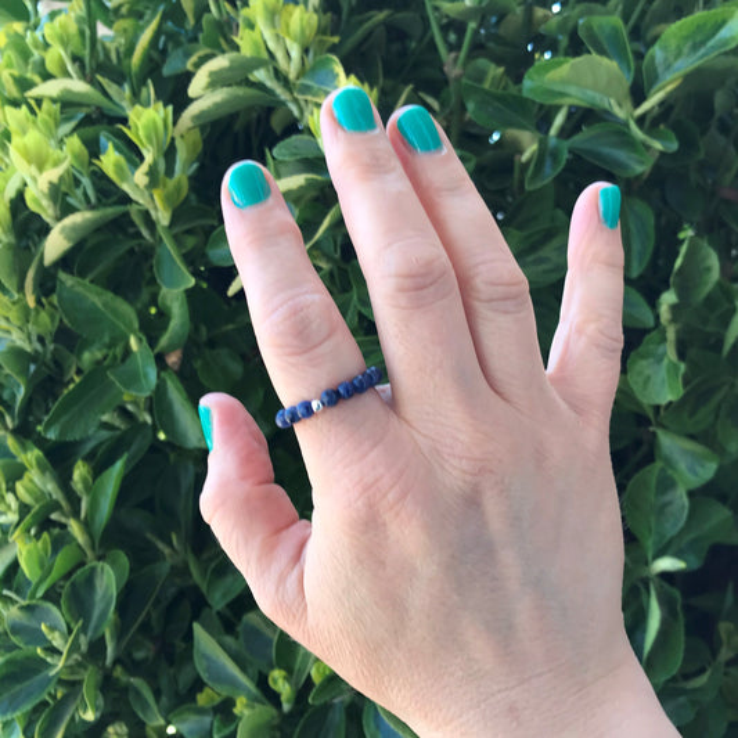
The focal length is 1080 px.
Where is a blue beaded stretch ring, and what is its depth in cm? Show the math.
Pixel: (328, 398)
Opposite edges: (277, 423), (381, 373)
Apparent size = √((381 - 277)² + (423 - 373)²) = 115 px
True size ≈ 2.5 cm
Depth = focal length · true size / apparent size = 1080 · 2.5 / 115 = 23.5 cm
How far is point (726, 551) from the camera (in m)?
0.332
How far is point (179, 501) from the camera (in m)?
0.287
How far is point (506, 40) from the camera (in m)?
0.312
